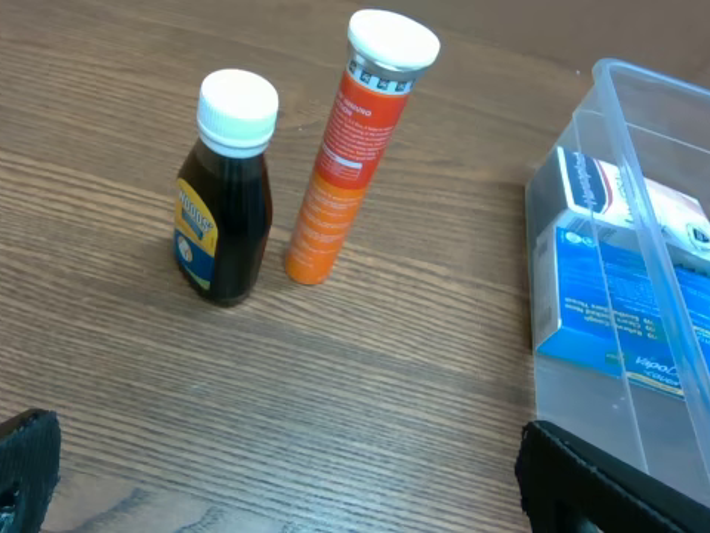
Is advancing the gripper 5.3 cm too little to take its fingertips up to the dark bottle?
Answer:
yes
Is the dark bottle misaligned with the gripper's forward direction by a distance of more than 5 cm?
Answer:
no
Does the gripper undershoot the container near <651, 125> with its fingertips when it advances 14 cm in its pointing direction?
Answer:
yes
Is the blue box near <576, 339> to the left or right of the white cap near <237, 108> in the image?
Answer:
right
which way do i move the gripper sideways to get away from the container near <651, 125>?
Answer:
left
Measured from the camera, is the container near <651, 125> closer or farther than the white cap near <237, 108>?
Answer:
farther
